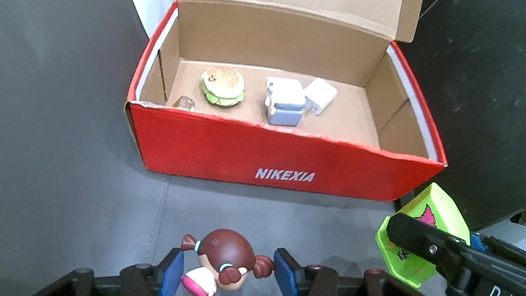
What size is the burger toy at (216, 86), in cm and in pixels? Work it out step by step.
Actual span: about 5.6 cm
Opposite edges: (200, 86), (244, 86)
Apparent span = 244 - 200 = 44 px
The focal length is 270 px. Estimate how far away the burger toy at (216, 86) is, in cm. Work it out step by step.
Depth = focal length * actual span / apparent span = 270 * 5.6 / 44 = 34.4 cm
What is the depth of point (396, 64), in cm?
27.3
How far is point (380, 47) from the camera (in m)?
0.291
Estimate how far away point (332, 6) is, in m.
0.267
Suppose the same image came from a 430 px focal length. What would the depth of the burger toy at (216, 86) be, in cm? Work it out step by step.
Depth = focal length * actual span / apparent span = 430 * 5.6 / 44 = 54.7 cm
